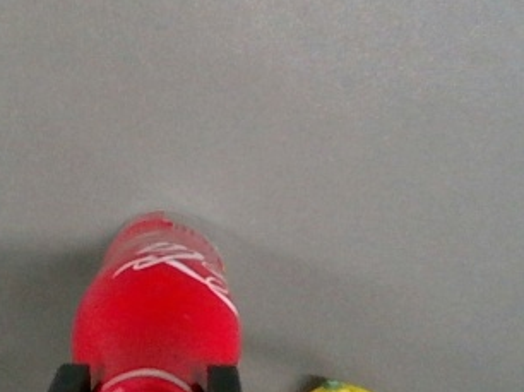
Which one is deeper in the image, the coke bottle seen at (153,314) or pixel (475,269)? pixel (475,269)
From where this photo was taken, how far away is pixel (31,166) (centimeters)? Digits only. 28.9
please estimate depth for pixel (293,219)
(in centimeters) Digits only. 30.8
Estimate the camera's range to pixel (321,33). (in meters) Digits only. 0.299
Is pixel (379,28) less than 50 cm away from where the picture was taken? yes
